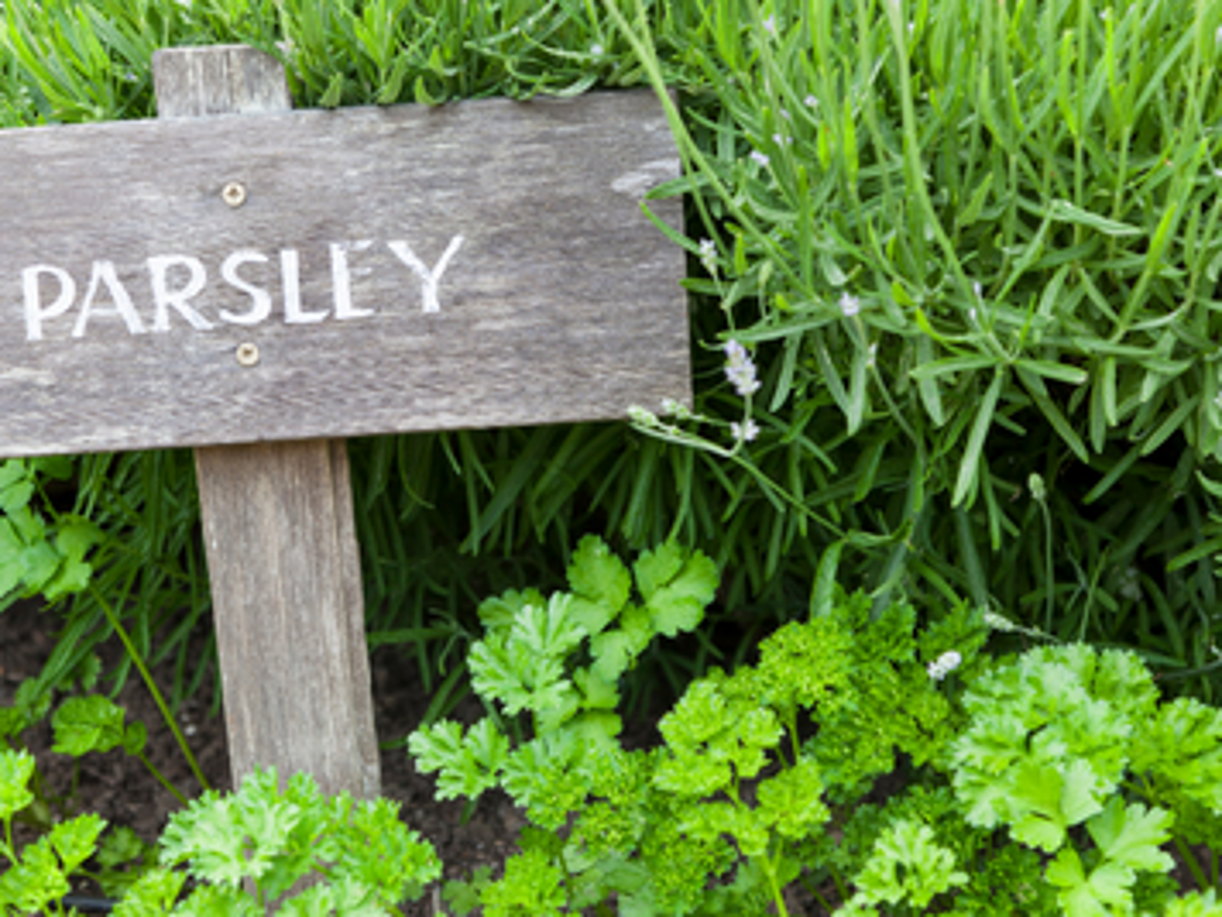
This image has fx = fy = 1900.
(1) Is the breadth of the wooden stake at (x=276, y=530) smaller than 100 millimetres?
Solution: yes
(2) What's the depth to the wooden stake at (x=276, y=530) in millimetres? Tell me briefly.
Solution: It's 636 millimetres away.
